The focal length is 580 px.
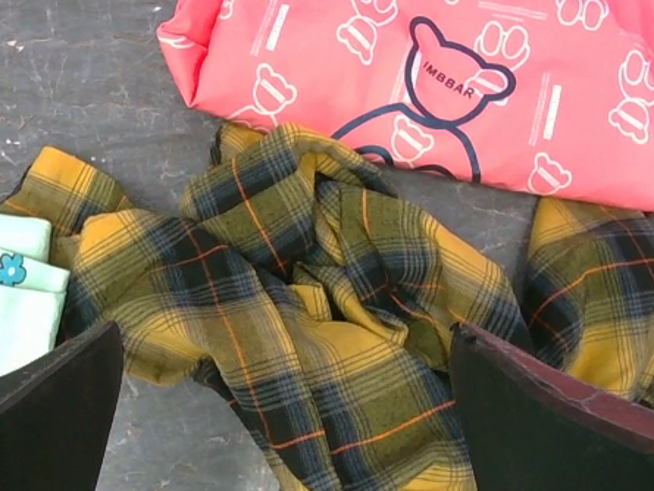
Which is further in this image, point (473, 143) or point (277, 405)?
point (473, 143)

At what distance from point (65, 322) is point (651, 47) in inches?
18.39

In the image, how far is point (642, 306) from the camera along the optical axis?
40.1cm

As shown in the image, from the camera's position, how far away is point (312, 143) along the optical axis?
1.192 feet

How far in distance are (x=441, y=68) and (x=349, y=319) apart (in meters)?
0.203

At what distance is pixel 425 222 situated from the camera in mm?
355

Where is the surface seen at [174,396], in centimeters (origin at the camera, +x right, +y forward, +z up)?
(-10.2, 37.3, -10.0)

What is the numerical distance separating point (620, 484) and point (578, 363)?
0.352 metres

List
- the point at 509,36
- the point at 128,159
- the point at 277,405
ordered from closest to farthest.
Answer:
the point at 277,405 < the point at 128,159 < the point at 509,36

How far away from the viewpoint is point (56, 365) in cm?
10.7

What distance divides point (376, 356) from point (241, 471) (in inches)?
4.78

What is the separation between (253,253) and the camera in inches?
14.49

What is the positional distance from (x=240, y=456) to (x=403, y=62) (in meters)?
0.297

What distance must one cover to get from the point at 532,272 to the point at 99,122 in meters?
0.331

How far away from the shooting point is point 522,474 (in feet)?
0.343

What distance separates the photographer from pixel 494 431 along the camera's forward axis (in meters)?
0.119

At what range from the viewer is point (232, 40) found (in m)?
0.392

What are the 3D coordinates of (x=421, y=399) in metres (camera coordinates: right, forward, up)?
(0.055, 0.338, -0.091)

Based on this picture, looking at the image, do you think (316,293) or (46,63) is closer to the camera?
(316,293)

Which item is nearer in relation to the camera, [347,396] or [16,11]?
[347,396]

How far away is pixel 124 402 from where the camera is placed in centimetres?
36.6

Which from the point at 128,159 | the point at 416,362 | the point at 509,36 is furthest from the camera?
the point at 509,36

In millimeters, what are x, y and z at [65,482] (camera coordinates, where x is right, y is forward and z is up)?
(-51, 107, -46)
